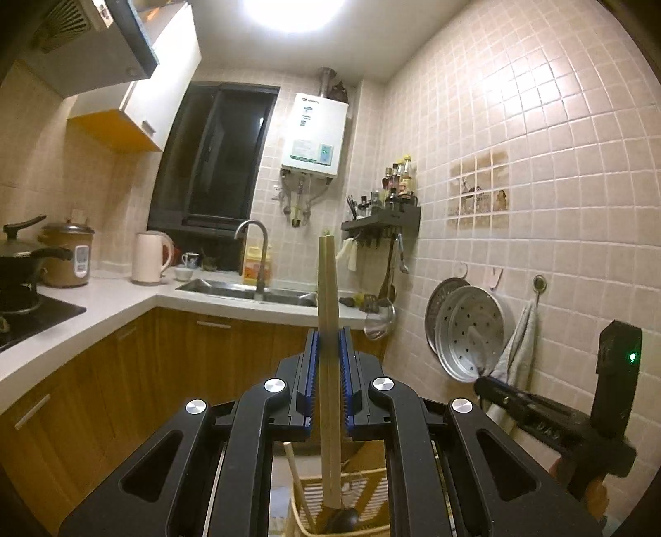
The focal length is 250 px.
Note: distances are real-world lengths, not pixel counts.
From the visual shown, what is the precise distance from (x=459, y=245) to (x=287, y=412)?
82.1 cm

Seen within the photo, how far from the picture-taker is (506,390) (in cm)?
16.3

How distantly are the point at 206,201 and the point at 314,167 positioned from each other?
2.366 feet

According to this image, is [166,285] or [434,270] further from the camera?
[166,285]

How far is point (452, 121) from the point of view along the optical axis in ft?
2.556

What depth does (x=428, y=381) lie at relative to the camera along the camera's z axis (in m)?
0.803

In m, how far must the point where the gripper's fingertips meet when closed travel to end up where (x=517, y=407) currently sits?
0.154

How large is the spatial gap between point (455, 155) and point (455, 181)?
0.358 feet

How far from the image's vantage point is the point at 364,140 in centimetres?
143.0

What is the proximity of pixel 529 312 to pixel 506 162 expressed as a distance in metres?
0.424

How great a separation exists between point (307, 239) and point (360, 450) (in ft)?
4.022

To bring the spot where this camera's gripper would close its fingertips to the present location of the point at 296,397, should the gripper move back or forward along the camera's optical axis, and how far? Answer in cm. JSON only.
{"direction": "back", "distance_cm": 5.4}

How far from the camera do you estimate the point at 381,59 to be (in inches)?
46.42

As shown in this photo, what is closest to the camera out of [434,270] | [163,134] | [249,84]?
[434,270]

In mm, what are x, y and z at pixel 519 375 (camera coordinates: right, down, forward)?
(414, 222, 409)

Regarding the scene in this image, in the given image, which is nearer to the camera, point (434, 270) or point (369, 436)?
point (369, 436)

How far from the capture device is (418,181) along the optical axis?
40.19 inches

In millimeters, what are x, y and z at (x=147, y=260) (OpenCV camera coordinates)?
(-821, -63, 920)

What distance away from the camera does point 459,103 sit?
0.729 metres

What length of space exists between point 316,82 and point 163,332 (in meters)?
1.820

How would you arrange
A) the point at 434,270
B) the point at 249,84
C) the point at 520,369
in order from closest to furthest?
the point at 520,369
the point at 434,270
the point at 249,84

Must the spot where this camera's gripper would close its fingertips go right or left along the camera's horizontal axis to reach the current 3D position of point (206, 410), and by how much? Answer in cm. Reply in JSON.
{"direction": "left", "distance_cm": 3.8}

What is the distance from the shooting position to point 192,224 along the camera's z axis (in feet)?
4.670

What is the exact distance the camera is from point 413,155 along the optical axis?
3.492 ft

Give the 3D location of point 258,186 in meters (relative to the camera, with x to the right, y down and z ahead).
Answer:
(-0.447, -0.540, 1.466)

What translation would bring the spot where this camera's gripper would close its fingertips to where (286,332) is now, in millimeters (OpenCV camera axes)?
(-181, 204, 873)

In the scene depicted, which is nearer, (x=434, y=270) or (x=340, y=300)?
(x=434, y=270)
